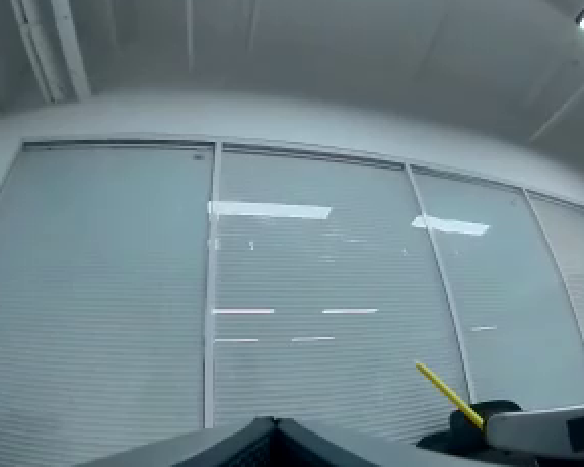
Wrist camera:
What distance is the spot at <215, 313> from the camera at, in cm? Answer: Approximately 106.3 centimeters.
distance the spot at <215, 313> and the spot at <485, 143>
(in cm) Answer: Approximately 233.9 centimeters.
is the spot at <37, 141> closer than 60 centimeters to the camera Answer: Nope.
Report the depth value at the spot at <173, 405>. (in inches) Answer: Approximately 34.0 inches.
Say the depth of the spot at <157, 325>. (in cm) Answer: Approximately 99.3 centimeters.
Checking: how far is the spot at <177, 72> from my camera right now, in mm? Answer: Approximately 1752 millimeters.
